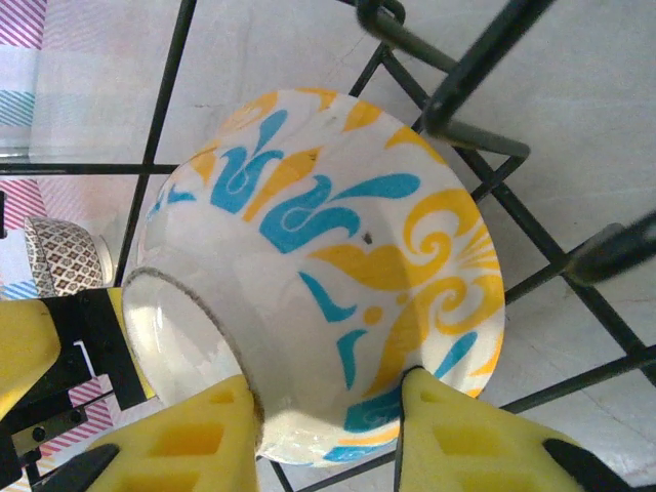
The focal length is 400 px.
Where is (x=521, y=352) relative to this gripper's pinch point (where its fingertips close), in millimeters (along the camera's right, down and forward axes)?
(63, -1, 37)

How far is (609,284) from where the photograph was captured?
4.28 inches

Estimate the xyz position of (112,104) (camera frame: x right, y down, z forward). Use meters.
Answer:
(-0.180, -0.122, 0.340)

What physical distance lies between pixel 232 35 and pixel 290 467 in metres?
0.251

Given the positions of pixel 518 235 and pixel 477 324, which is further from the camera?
pixel 518 235

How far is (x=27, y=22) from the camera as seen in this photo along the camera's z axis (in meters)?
0.451

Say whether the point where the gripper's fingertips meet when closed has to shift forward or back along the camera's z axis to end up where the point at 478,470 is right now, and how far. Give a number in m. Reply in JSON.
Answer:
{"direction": "back", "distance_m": 0.037}

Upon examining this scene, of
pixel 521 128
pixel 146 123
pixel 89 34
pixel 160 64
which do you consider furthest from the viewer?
pixel 89 34

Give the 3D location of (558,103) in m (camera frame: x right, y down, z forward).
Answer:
(0.064, -0.039, 0.109)

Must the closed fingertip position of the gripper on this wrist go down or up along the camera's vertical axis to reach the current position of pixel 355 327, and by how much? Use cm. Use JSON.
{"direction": "up", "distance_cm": 1.9}

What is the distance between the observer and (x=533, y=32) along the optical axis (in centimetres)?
10.9

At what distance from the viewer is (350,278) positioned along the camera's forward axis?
8.2 cm

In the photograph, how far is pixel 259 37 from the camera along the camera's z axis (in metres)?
0.190

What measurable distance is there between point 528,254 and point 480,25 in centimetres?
7.0

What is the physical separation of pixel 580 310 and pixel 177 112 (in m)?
0.246

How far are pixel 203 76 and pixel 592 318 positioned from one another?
0.222m

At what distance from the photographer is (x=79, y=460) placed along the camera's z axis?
0.197 feet

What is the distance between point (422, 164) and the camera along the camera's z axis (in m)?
0.087

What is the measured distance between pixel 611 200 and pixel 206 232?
10.2 centimetres

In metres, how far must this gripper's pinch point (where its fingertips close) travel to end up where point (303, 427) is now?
0.009

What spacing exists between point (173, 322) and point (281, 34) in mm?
138

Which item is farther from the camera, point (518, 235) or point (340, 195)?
point (518, 235)

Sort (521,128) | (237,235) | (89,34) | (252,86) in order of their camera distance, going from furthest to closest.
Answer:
(89,34) > (252,86) > (521,128) > (237,235)

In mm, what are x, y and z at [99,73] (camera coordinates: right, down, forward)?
(-195, -152, 348)

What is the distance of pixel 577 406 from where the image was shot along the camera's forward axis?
0.396 ft

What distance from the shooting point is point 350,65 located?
15.6 centimetres

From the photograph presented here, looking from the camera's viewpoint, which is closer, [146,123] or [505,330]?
[505,330]
